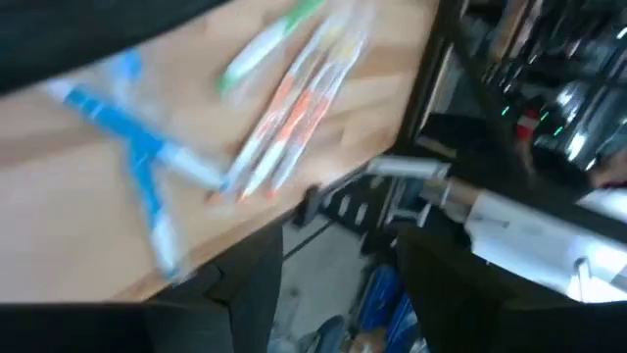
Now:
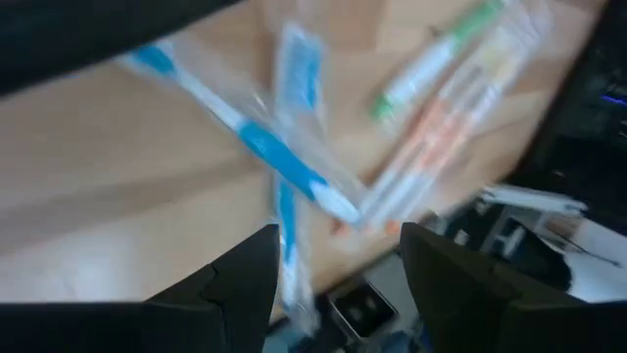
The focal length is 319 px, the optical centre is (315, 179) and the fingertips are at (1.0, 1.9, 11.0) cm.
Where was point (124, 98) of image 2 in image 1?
out of view
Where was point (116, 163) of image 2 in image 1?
out of view
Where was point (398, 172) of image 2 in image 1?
[262, 144]
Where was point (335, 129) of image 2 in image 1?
[181, 105]
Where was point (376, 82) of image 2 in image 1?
[219, 62]
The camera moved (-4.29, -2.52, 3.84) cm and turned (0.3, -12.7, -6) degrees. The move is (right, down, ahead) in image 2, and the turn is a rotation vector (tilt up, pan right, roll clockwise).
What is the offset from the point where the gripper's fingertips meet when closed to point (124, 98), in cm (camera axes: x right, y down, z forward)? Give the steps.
Match in image 1: out of view, so can't triangulate
Depth ≈ 9.6 cm
Right of the camera = (x − centre x) × depth ÷ focal length = (124 − 315) × 9.6 ÷ 319 = -5.7 cm
Down from the camera = (y − centre y) × depth ÷ focal length = (98 − 179) × 9.6 ÷ 319 = -2.4 cm
Offset = (right, down, depth) − fingertips = (-5.7, -2.4, 9.6) − (1.0, 1.9, 11.0) = (-6.7, -4.3, -1.4) cm
Is that point where the fingertips would close? no
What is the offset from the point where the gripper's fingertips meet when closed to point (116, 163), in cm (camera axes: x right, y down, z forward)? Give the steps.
Match in image 1: out of view, so can't triangulate
Depth ≈ 10.4 cm
Right of the camera = (x − centre x) × depth ÷ focal length = (116 − 315) × 10.4 ÷ 319 = -6.5 cm
Down from the camera = (y − centre y) × depth ÷ focal length = (163 − 179) × 10.4 ÷ 319 = -0.5 cm
Offset = (right, down, depth) − fingertips = (-6.5, -0.5, 10.4) − (1.0, 1.9, 11.0) = (-7.5, -2.4, -0.6) cm
Is that point where the fingertips would close? no
